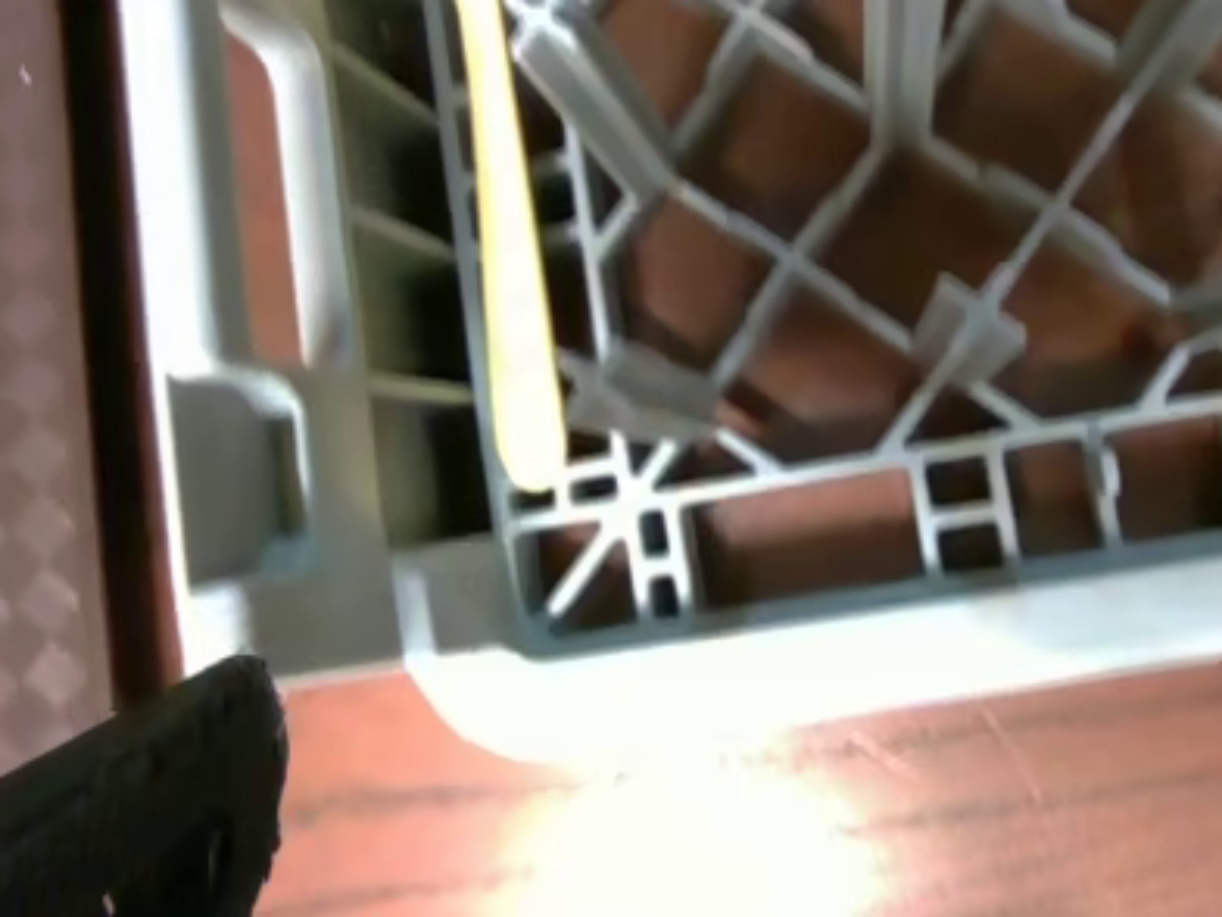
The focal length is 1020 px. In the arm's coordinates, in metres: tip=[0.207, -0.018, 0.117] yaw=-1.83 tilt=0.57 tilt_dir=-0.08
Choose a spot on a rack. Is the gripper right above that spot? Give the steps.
Rack: pixel (1020, 481)
Spot straight below the gripper: (821, 617)
Error right in the image ≈ 0.042 m
Error up in the image ≈ 0.027 m
Image right, in the arm's axes = (cos(yaw), sin(yaw)) = (cos(-1.83), sin(-1.83)) = (-0.256, -0.967)
Image up, in the arm's axes = (-sin(yaw), cos(yaw)) = (0.967, -0.256)
Move = error right × image right + error up × image up = 0.042 × (-0.256, -0.967) + 0.027 × (0.967, -0.256) = (0.015, -0.048) m
Target = tip + move = (0.207, -0.018) + (0.015, -0.048) = (0.222, -0.066) m
Distance to move = √(0.015² + (-0.048)²) = 0.050 m
Lined up (within 0.02 m)? 0.050 ≥ 0.02, so no
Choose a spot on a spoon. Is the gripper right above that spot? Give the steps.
Spoon: pixel (484, 126)
Spot straight below the gripper: (821, 617)
Error right in the image ≈ -0.070 m
Error up in the image ≈ 0.099 m
Image right, in the arm's axes = (cos(yaw), sin(yaw)) = (cos(-1.83), sin(-1.83)) = (-0.256, -0.967)
Image up, in the arm's axes = (-sin(yaw), cos(yaw)) = (0.967, -0.256)
Move = error right × image right + error up × image up = -0.070 × (-0.256, -0.967) + 0.099 × (0.967, -0.256) = (0.114, 0.042) m
Target = tip + move = (0.207, -0.018) + (0.114, 0.042) = (0.321, 0.024) m
Distance to move = √(0.114² + 0.042²) = 0.121 m
Lined up (within 0.02 m)? 0.121 ≥ 0.02, so no
